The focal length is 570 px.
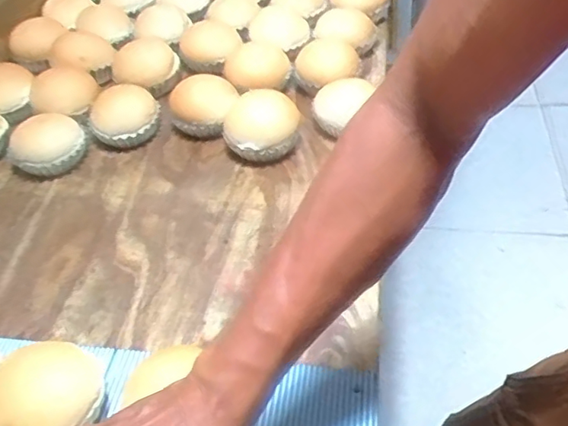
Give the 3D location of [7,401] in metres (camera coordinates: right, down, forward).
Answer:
(-0.214, 0.146, 0.442)

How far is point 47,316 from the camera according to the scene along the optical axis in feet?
1.891

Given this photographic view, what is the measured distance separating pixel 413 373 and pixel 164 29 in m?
0.923

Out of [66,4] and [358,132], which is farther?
[66,4]

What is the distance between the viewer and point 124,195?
69.7 cm

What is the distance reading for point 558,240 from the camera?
149.2cm

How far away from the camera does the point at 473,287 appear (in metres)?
1.485

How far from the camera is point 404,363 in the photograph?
1330 millimetres

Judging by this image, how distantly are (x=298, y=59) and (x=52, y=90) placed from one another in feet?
1.102

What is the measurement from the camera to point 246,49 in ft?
2.654

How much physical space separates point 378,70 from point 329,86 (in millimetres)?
126

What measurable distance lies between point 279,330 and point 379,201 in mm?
101

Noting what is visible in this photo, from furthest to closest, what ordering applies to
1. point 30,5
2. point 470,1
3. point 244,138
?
point 30,5, point 244,138, point 470,1

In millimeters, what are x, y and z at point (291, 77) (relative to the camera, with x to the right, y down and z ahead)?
(10, -191, 807)

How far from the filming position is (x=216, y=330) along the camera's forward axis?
55.8 centimetres

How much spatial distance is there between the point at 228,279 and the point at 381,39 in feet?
1.609

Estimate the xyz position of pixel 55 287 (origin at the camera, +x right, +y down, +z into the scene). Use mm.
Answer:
(-243, 79, 605)

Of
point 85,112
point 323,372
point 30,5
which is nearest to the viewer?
point 323,372

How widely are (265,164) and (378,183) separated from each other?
37.7 cm

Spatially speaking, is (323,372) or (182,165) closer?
(323,372)

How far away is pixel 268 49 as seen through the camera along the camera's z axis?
82.9cm

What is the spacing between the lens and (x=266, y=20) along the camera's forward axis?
0.874 m

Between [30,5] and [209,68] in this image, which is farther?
[30,5]
